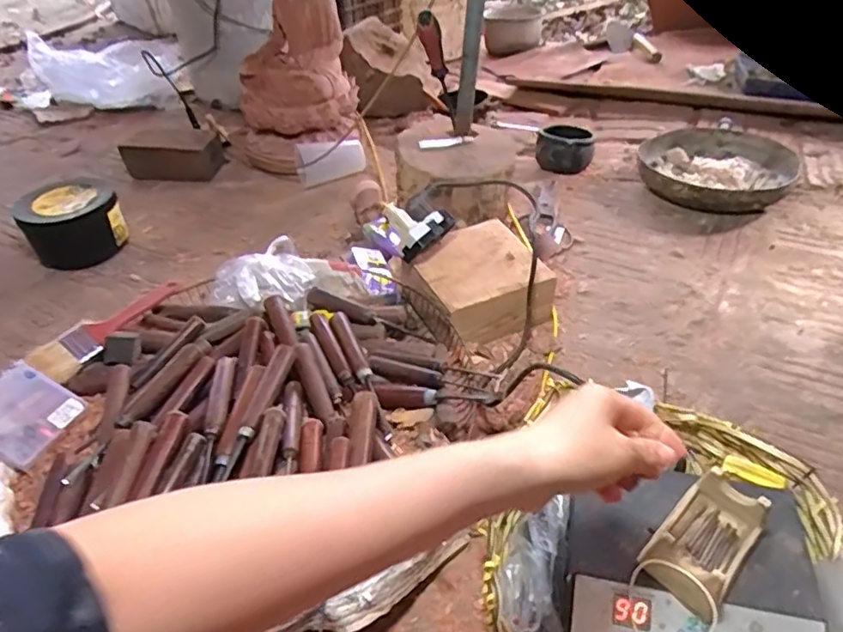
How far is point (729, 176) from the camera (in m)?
1.00
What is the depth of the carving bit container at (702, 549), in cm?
44.4
